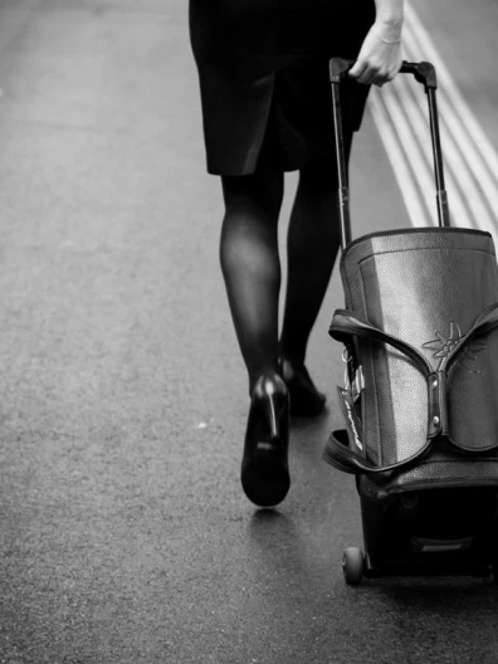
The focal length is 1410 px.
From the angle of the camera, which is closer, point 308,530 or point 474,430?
point 474,430

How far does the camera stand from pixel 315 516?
3.60 meters

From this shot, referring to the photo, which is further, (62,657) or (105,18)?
(105,18)

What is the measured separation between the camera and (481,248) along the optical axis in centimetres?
312

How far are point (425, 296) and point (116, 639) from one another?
1.01m

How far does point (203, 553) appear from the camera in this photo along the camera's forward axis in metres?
3.42

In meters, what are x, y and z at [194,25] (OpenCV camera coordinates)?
(-0.13, -0.73, 3.35)

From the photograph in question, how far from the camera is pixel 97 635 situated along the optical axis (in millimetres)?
3098

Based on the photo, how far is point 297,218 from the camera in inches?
147

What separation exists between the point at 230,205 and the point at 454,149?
3440 millimetres

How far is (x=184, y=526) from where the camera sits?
3.55m

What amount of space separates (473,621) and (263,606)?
47 centimetres

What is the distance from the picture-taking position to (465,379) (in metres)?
2.98

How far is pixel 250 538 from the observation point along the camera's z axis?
3.49m

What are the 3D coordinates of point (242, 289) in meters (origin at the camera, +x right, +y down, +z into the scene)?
(-0.02, -0.10, 3.46)

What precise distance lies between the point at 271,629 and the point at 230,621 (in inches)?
3.7

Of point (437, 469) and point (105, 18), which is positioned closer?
point (437, 469)

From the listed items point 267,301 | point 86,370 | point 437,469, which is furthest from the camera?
point 86,370

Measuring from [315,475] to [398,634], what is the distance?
75 centimetres

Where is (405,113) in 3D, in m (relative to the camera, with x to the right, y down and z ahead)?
(0.84, -1.16, 7.47)

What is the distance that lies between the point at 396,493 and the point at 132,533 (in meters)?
0.87

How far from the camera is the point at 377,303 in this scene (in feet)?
9.95

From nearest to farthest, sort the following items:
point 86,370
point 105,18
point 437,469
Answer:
point 437,469
point 86,370
point 105,18
